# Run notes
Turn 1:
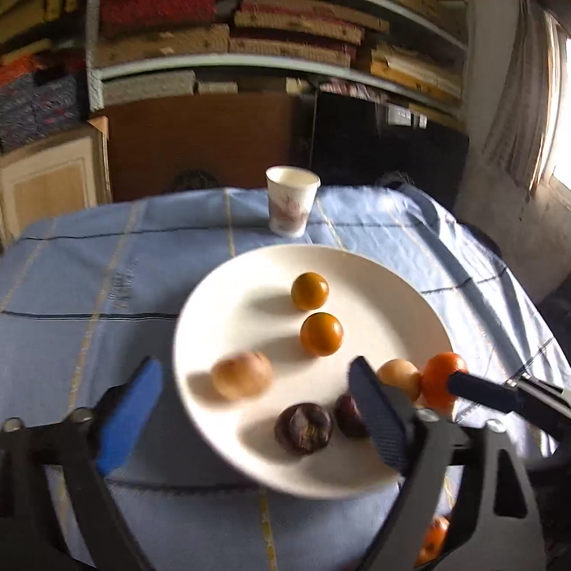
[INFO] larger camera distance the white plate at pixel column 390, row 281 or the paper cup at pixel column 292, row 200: the paper cup
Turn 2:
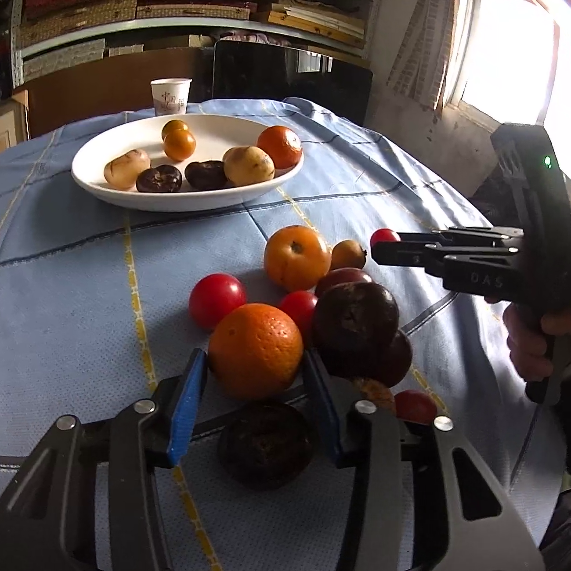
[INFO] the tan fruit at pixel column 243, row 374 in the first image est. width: 4.4 cm
